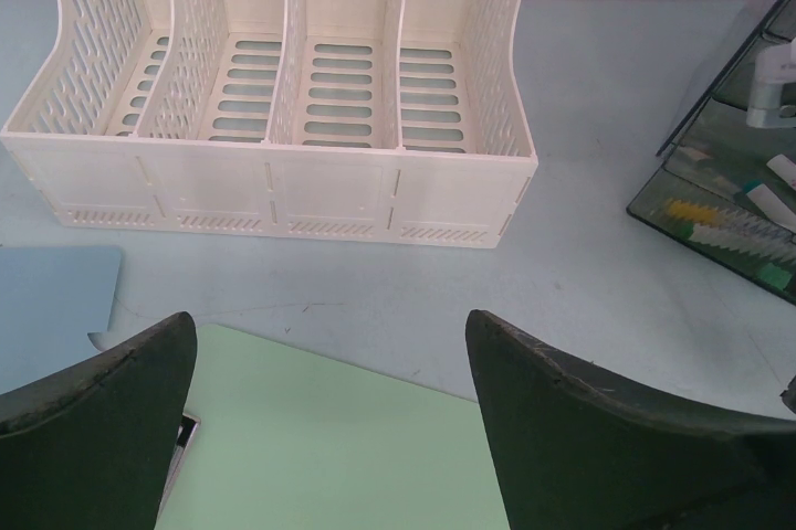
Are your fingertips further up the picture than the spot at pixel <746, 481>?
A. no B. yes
B
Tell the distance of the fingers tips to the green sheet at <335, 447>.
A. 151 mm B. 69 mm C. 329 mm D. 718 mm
A
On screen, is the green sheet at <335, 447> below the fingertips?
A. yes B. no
A
